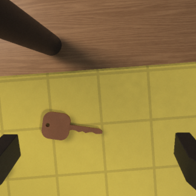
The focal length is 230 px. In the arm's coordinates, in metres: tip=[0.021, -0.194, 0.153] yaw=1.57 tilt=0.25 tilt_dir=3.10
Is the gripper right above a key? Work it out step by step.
Key: pixel (61, 126)
Where the gripper would land: (103, 112)
Gap right in the image ~ -0.041 m
Gap up in the image ~ -0.014 m
Image right, in the arm's axes = (cos(yaw), sin(yaw)) = (cos(1.57), sin(1.57)) = (0.001, 1.000)
Image up, in the arm's axes = (-sin(yaw), cos(yaw)) = (-1.000, 0.001)
Move = gap right * image right + gap up * image up = -0.041 * (0.001, 1.000) + (-0.014) * (-1.000, 0.001) = (0.014, -0.041) m
Target = tip + move = (0.021, -0.194) + (0.014, -0.041) = (0.035, -0.235) m
Distance to move = sqrt(0.014**2 + (-0.041)**2) = 0.043 m
Lined up (within 0.02 m)? 0.043 >= 0.02, so no
